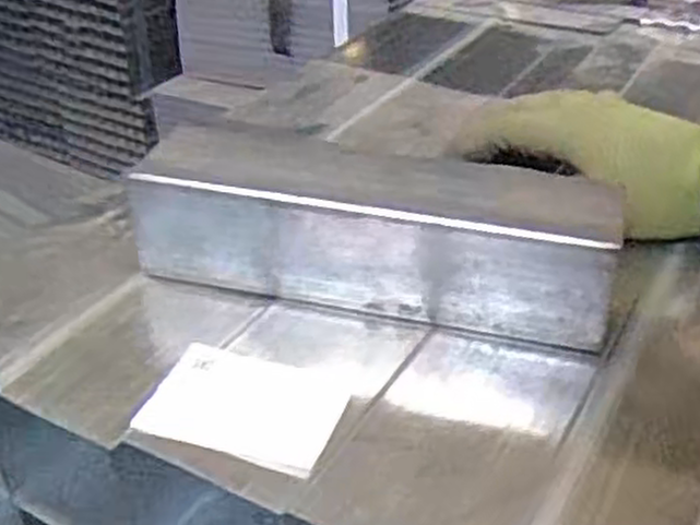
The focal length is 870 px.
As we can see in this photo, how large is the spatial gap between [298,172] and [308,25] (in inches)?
57.42

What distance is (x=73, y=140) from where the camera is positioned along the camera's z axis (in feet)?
8.662

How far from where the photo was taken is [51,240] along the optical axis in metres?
0.486

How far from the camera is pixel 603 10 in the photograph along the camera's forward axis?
2.578ft

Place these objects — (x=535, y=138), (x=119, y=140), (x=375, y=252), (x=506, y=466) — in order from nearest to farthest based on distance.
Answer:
1. (x=506, y=466)
2. (x=375, y=252)
3. (x=535, y=138)
4. (x=119, y=140)

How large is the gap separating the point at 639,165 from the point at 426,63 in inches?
10.86

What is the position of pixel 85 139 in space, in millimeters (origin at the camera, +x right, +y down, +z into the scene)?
(-782, -366, 2608)

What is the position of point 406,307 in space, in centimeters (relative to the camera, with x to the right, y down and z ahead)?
(2.7, 2.1, 41.5)

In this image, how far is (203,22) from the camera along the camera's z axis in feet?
6.253

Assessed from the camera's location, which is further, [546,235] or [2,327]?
[2,327]

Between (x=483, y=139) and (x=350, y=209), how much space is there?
0.484 feet

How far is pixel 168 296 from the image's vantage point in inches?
17.41

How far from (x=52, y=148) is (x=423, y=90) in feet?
7.518

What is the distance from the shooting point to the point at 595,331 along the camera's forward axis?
1.281 feet

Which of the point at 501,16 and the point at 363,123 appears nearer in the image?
the point at 363,123

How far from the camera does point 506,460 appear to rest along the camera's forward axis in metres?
0.351

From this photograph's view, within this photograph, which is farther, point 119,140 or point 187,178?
point 119,140

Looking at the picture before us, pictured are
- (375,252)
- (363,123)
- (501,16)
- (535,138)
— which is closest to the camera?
(375,252)

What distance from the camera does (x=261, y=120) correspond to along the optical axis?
60.4 centimetres

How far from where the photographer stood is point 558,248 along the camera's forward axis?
1.223ft

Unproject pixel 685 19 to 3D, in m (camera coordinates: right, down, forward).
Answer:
(0.303, -0.220, 0.770)

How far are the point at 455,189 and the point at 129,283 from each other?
173 millimetres

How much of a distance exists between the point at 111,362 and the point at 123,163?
2.234m
